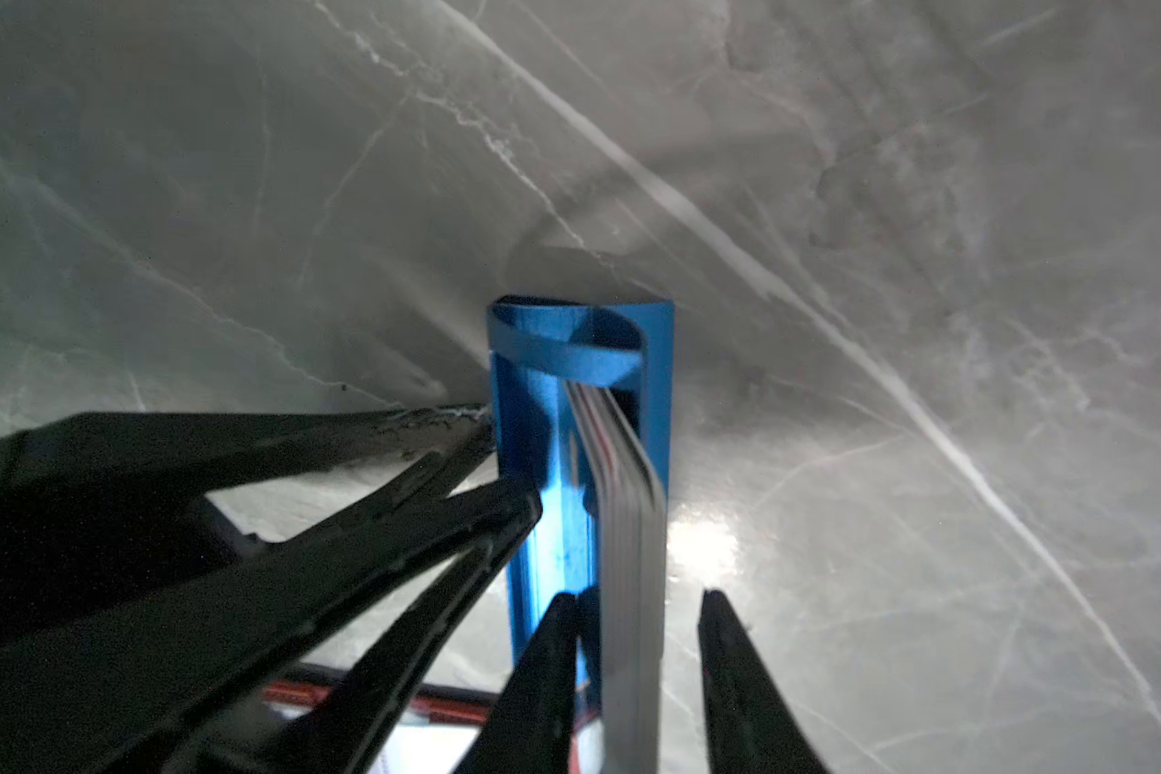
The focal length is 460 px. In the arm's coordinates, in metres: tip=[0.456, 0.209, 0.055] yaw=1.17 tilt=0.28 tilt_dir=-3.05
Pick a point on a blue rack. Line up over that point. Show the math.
Blue rack: at (518, 454)
Going straight down, the gripper lands at: (625, 620)
Offset right in the image ≈ -0.031 m
Offset up in the image ≈ 0.022 m
Image right, in the arm's axes = (cos(yaw), sin(yaw)) = (cos(1.17), sin(1.17)) = (0.390, 0.921)
Image up, in the arm's axes = (-sin(yaw), cos(yaw)) = (-0.921, 0.390)
Move = offset right · image right + offset up · image up = -0.031 · (0.390, 0.921) + 0.022 · (-0.921, 0.390) = (-0.032, -0.020) m
Goal = tip + move = (0.456, 0.209) + (-0.032, -0.020) = (0.424, 0.189) m
Distance to move = √((-0.032)² + (-0.020)²) = 0.038 m
Lined up before moving (within 0.02 m)? 0.038 ≥ 0.02, so no
